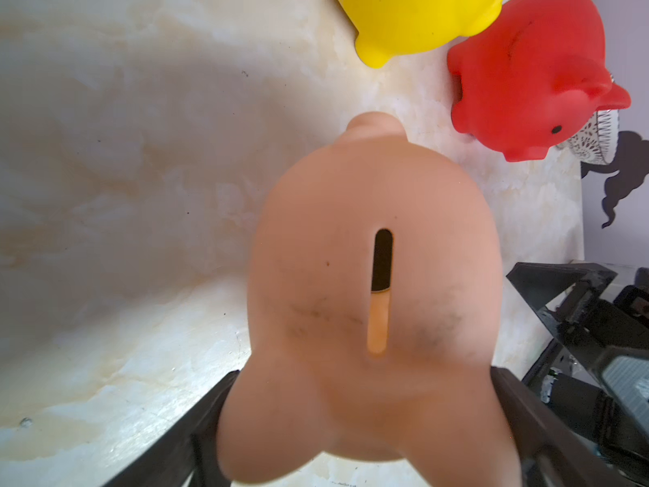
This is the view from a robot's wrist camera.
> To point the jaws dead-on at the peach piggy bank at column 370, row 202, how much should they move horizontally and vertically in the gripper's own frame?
right 0.2 centimeters, then up 6.2 centimeters
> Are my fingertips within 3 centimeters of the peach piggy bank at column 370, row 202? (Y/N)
N
